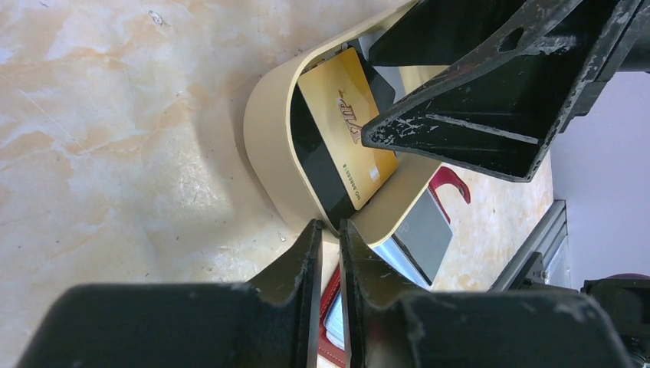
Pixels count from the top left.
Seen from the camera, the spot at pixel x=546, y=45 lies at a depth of 4 in.
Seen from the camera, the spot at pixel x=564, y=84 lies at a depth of 5 in.
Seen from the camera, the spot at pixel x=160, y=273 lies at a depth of 5 in.
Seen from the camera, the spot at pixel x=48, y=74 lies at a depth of 4 in.
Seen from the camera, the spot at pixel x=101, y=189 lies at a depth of 5 in.
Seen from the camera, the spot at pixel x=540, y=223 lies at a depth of 23 in.
